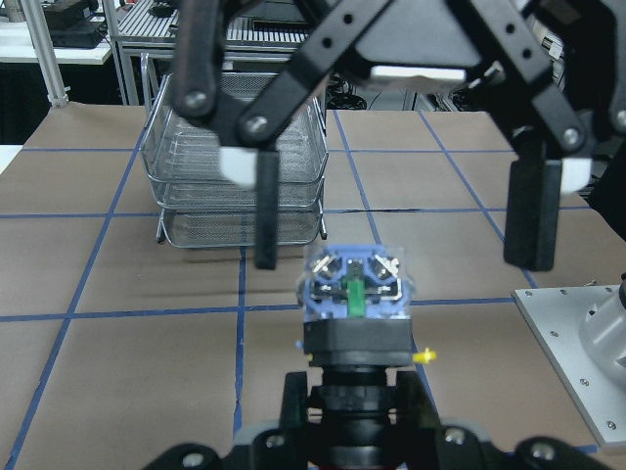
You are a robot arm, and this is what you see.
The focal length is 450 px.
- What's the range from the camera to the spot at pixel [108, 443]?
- 0.506 m
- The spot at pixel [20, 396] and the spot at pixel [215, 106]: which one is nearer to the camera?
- the spot at pixel [215, 106]
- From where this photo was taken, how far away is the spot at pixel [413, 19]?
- 0.132 m
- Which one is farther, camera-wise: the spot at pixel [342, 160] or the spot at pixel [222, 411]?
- the spot at pixel [342, 160]
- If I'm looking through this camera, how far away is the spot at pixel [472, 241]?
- 0.836 m
